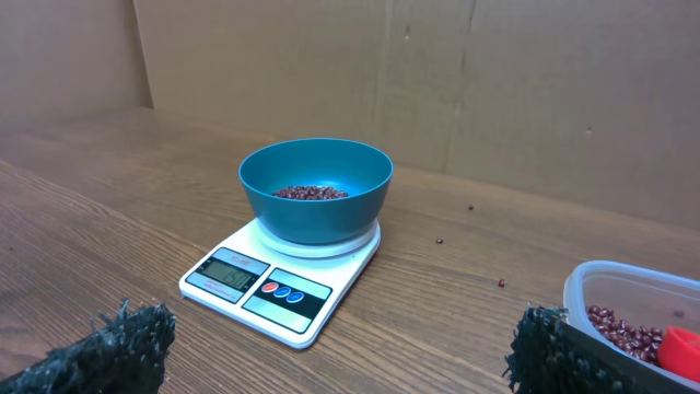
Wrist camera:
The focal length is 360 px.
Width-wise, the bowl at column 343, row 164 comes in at 13.8 centimetres.
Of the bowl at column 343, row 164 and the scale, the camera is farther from the bowl.
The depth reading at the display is 36.3 centimetres.
